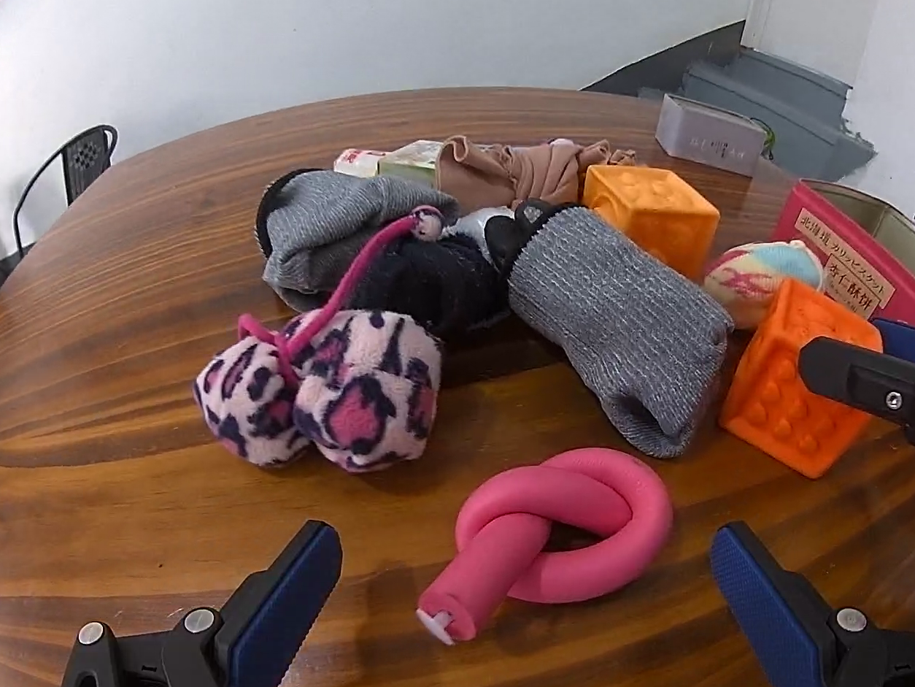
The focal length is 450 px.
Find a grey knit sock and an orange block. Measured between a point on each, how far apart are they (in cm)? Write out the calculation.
Grey knit sock: pixel (641, 334), depth ≈ 14.4 cm
Orange block: pixel (654, 205), depth ≈ 19.3 cm
Gap across the image ≈ 7.3 cm
Depth gap = 19.3 - 14.4 = 4.9 cm
Distance = √(gap across the image² + depth gap²) = √(7.3² + 4.9²) = 8.8 cm
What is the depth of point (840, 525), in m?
0.146
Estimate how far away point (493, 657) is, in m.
0.112
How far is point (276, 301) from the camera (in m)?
0.204
